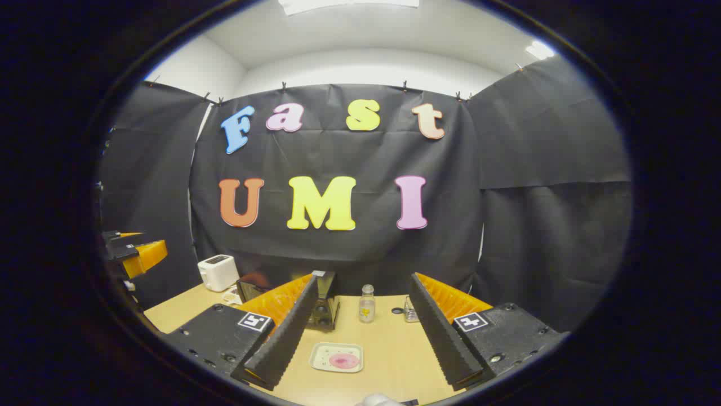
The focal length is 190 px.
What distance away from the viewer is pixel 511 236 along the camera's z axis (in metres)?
0.64

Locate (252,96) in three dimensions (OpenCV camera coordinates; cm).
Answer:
(-70.1, -81.3, 78.5)

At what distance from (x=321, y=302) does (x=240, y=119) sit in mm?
1144

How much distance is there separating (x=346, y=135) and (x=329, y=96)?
0.38 metres

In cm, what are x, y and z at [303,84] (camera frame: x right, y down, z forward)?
(-40.7, -98.6, 93.5)

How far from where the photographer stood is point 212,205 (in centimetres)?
70.8

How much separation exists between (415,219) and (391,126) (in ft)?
2.00

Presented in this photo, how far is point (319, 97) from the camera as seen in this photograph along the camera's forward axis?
3.053 ft

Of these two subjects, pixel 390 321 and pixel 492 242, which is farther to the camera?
pixel 492 242

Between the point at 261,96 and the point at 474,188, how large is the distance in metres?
1.48

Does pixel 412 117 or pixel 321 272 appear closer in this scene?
pixel 321 272

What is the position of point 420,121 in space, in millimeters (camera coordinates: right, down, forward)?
(357, -584, 924)

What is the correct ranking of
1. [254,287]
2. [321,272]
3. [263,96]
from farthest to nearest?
[263,96] → [321,272] → [254,287]

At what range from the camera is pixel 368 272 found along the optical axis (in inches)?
34.31

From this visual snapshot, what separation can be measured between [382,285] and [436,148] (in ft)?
2.97

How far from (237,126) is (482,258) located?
1669 millimetres

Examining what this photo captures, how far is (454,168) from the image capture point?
90.1 cm

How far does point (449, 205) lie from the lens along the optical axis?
0.89 metres

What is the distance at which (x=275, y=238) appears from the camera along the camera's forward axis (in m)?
0.84

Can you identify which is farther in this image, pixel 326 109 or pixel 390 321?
pixel 326 109

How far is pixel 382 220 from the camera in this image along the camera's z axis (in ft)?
2.90

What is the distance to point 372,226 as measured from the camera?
34.80 inches

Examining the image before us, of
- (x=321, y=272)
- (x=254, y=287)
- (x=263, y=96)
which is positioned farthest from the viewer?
(x=263, y=96)
